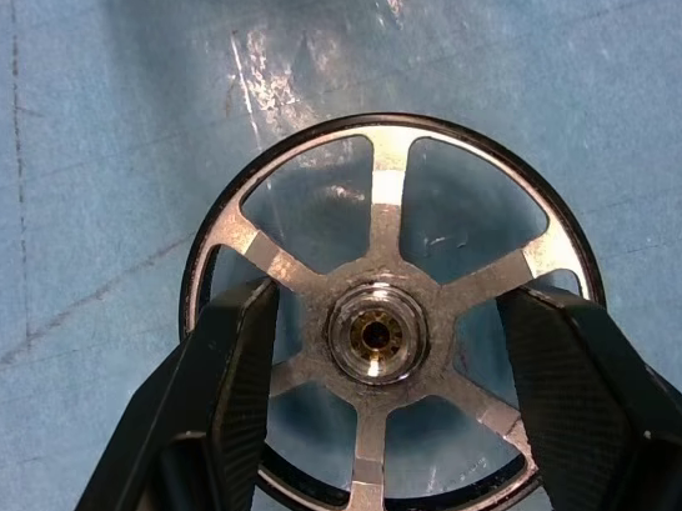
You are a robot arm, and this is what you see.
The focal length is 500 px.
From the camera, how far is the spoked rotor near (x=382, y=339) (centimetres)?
approximately 9.6 centimetres

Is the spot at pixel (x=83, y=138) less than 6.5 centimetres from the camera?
no

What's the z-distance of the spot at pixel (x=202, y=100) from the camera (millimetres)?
approximately 126 millimetres

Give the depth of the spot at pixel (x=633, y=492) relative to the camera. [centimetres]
approximately 6.2 centimetres

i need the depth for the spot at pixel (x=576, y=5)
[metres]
approximately 0.119 metres

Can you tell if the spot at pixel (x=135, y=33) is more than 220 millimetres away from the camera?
no

